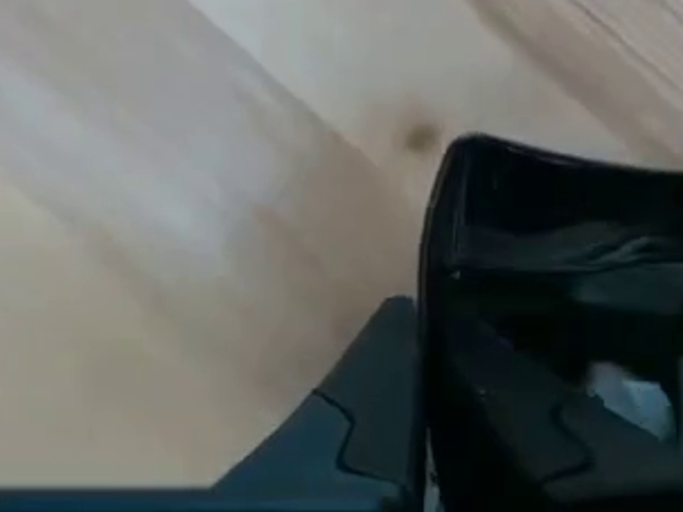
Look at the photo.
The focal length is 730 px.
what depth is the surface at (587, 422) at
6.9 cm
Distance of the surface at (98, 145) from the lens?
12.7 cm
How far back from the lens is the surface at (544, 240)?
12.7 cm
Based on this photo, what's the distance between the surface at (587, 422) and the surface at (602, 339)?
6.6 cm
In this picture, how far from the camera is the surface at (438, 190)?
12.5 cm
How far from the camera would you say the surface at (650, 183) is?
12.6 cm
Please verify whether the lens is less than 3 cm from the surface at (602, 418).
nope
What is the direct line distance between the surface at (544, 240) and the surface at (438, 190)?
2.1 cm
